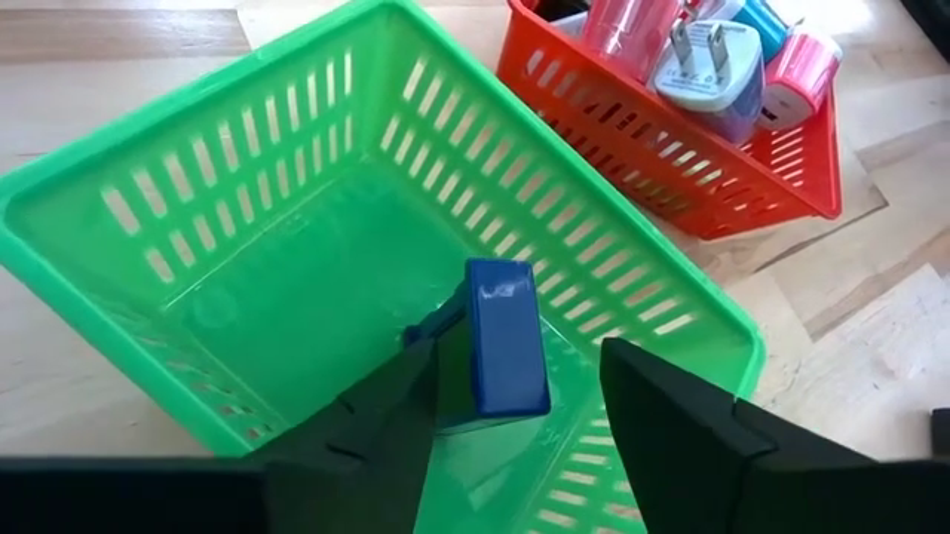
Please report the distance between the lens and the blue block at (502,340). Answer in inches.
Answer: It's roughly 4.0 inches from the lens.
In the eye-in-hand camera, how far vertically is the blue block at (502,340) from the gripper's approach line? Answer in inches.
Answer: About 0.3 inches up.
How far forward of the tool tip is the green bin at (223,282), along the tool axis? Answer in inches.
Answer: 1.3 inches forward.
